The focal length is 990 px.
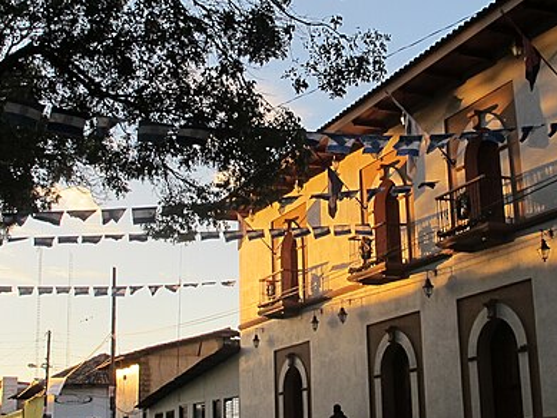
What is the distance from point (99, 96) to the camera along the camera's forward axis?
10251 mm

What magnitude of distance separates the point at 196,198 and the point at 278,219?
15.5m

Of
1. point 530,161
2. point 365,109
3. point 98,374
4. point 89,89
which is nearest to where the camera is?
point 89,89

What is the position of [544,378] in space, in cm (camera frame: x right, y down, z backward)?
(462, 294, -1707)

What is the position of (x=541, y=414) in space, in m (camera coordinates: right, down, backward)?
(4.56, 3.56, -17.05)

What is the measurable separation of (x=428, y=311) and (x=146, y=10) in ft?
42.8

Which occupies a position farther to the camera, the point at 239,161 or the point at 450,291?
the point at 450,291

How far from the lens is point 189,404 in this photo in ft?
123

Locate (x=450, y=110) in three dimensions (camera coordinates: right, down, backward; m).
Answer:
(3.55, -2.03, -20.31)

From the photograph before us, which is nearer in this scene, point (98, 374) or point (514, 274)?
point (514, 274)

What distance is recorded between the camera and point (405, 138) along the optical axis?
15.6 m

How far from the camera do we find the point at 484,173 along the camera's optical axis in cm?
1944

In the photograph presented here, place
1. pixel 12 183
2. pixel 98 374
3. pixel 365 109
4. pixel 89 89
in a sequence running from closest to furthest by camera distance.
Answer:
pixel 89 89, pixel 12 183, pixel 365 109, pixel 98 374

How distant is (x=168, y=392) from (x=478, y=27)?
2515cm

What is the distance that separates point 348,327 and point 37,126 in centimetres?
1497

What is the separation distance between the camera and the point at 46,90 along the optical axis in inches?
427

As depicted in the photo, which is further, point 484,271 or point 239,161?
point 484,271

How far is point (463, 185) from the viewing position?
19.0 metres

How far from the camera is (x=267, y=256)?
28777mm

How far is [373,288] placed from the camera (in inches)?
914

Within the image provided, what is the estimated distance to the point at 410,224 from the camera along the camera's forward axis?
21565 millimetres

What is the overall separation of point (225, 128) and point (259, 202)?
1.38 metres

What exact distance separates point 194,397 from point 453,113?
805 inches
